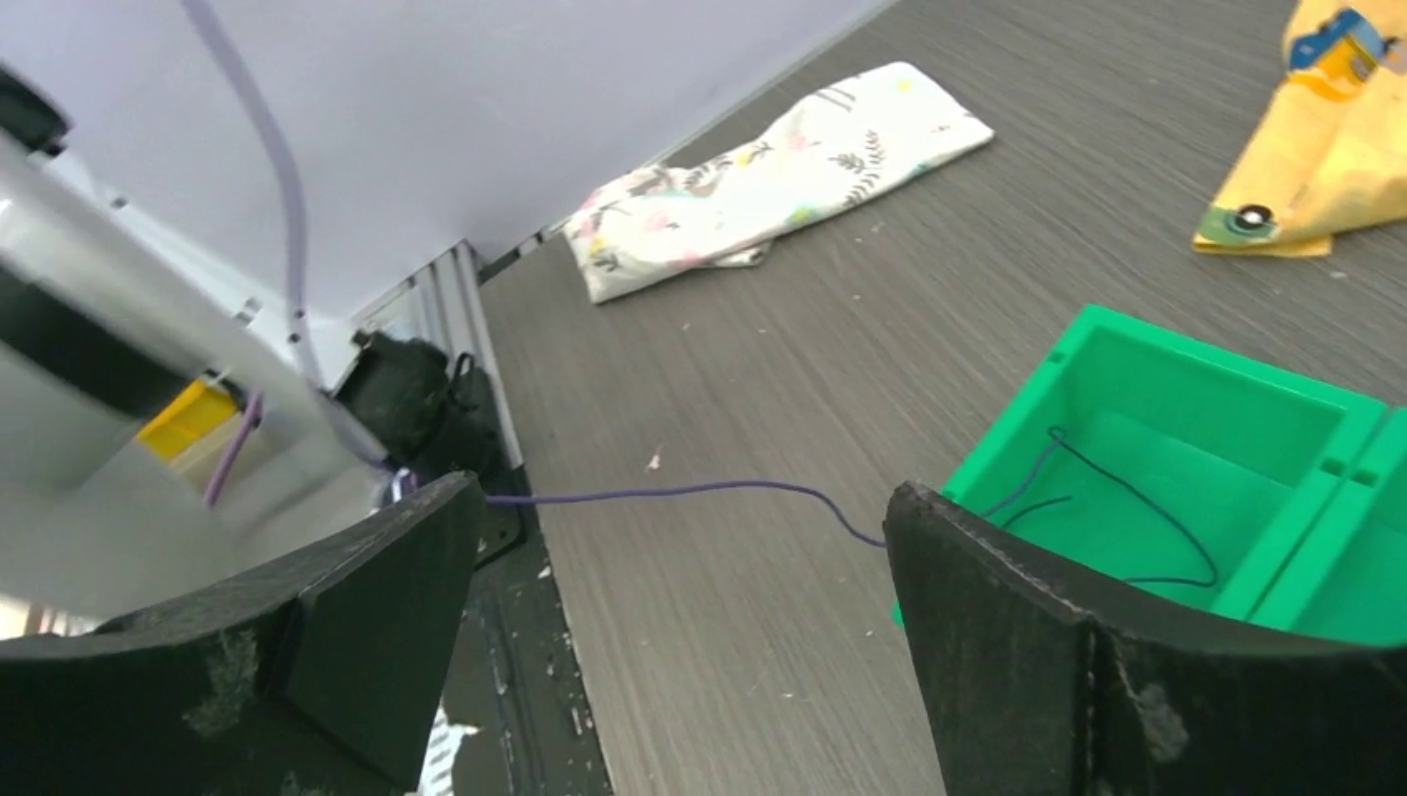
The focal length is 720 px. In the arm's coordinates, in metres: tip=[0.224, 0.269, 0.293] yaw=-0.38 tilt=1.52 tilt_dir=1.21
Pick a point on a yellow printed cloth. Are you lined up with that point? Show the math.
Yellow printed cloth: at (1316, 183)
Going straight down, the gripper lands at: (911, 750)
Gap right in the picture ≈ 0.267 m
Gap up in the picture ≈ 0.242 m
Picture right, in the arm's axes = (cos(yaw), sin(yaw)) = (cos(-0.38), sin(-0.38)) = (0.929, -0.371)
Picture up, in the arm's axes = (-sin(yaw), cos(yaw)) = (0.371, 0.929)
Move = gap right × picture right + gap up × picture up = 0.267 × (0.929, -0.371) + 0.242 × (0.371, 0.929) = (0.338, 0.126) m
New position = tip + move = (0.224, 0.269) + (0.338, 0.126) = (0.562, 0.395) m
Length of the move = √(0.338² + 0.126²) = 0.361 m
Lined up (within 0.02 m)? 0.361 ≥ 0.02, so no
